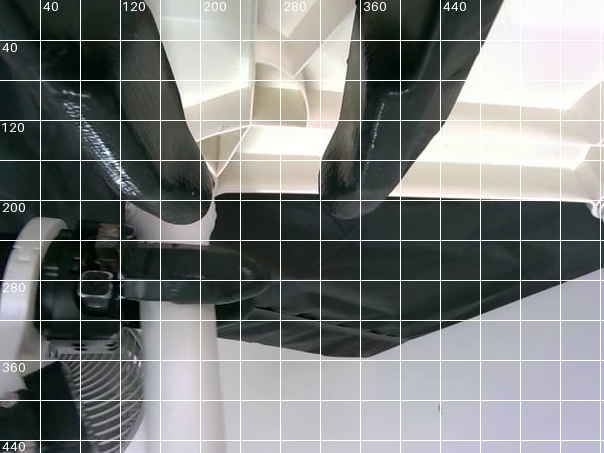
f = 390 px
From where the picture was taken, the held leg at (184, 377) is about 16.7 cm away.
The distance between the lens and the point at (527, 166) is 29.3 cm.
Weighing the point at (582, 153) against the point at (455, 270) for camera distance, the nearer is the point at (582, 153).
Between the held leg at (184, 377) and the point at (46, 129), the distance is 17.1 cm.
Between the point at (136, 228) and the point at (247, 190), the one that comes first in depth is the point at (136, 228).
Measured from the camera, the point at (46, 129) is 22.6 cm away.
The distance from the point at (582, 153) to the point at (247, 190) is 25.1 cm.
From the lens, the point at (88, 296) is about 16.1 cm away.
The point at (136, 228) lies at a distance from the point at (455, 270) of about 37.9 cm.
